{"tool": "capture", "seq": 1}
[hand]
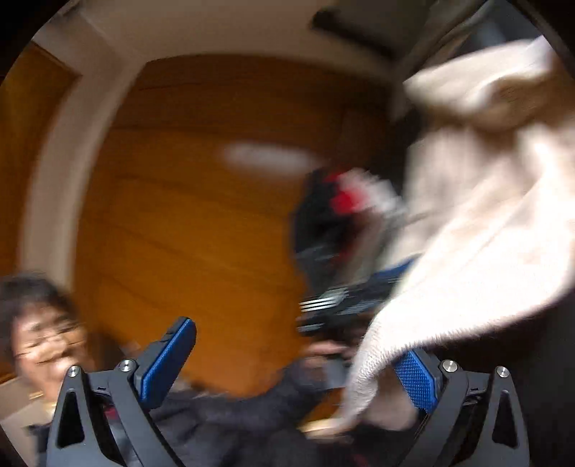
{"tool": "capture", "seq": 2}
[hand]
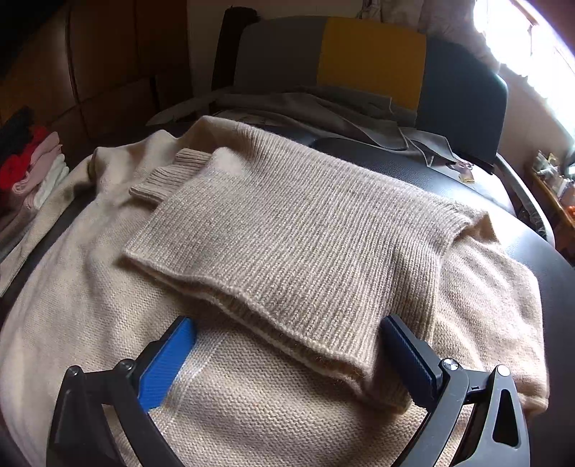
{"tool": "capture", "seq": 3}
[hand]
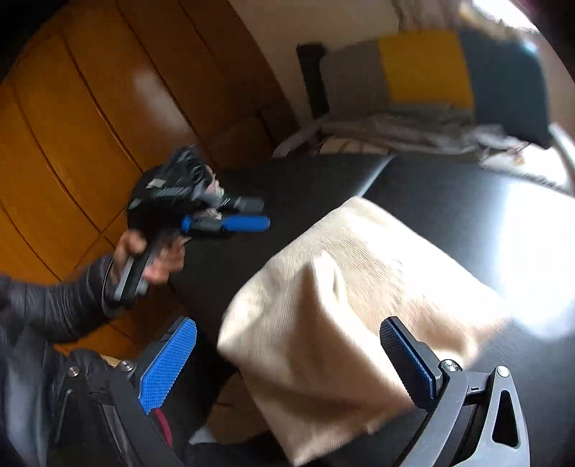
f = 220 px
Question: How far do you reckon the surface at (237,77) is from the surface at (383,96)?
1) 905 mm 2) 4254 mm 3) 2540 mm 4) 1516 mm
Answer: 1) 905 mm

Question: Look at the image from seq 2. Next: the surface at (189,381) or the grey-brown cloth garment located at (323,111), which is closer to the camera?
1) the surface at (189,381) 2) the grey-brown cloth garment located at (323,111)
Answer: 1) the surface at (189,381)

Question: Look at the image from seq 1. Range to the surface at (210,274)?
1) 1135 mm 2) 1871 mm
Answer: 1) 1135 mm

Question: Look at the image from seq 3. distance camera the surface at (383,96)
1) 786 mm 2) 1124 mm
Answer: 1) 786 mm

